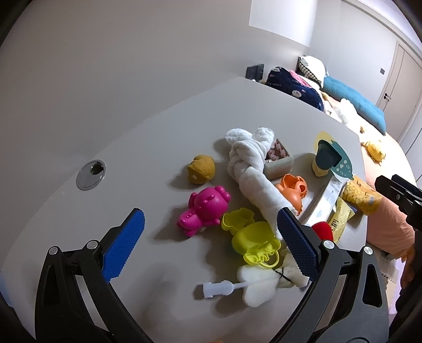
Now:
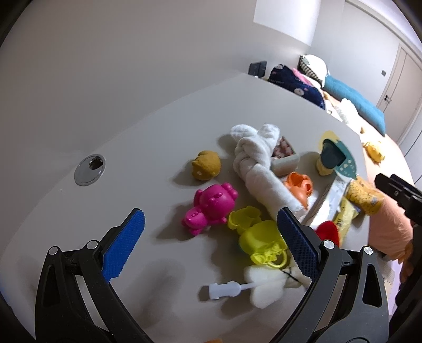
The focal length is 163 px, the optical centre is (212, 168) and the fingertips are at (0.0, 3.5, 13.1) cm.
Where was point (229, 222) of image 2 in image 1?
[223, 223]
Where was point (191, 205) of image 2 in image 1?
[186, 207]
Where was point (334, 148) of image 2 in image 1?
[329, 149]
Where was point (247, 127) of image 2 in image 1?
[242, 131]
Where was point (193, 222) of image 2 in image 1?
[187, 223]
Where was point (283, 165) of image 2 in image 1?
[277, 168]
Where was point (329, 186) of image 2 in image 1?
[324, 187]
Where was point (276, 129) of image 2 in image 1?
[270, 132]
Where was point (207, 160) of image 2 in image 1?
[201, 164]
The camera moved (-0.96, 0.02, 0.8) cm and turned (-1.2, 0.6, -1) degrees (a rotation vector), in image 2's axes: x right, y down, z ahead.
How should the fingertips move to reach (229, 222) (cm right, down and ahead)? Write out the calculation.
Same point in image 1: (223, 223)
Lens distortion: small
Without the rotation = (223, 223) rotated by (1.2, -0.6, 1) degrees = (220, 219)
Parallax in x = 220 − 229 = -9 px, too small to triangulate
Depth by eye ≈ 16.5 cm
Right of the camera ≈ 1.9 cm
Down from the camera ≈ 5.7 cm
Offset = (right, down, depth) − fingertips = (1.9, 5.7, 16.5) − (0.0, 3.5, 13.1) = (1.9, 2.2, 3.4) cm
Is that point where the fingertips would close? no
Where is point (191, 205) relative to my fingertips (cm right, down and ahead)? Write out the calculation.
Same point in image 1: (186, 207)
Lens distortion: small
Without the rotation = (186, 207) rotated by (1.2, -0.6, 1) degrees = (184, 203)
Parallax in x = 184 − 191 = -7 px, too small to triangulate
Depth by eye ≈ 19.7 cm
Right of the camera = (x − centre x) × depth ÷ focal length = (191 − 212) × 19.7 ÷ 163 = -2.5 cm
Down from the camera = (y − centre y) × depth ÷ focal length = (205 − 168) × 19.7 ÷ 163 = 4.5 cm
Offset = (right, down, depth) − fingertips = (-2.5, 4.5, 19.7) − (0.0, 3.5, 13.1) = (-2.5, 1.0, 6.6) cm
Is that point where the fingertips would close? no
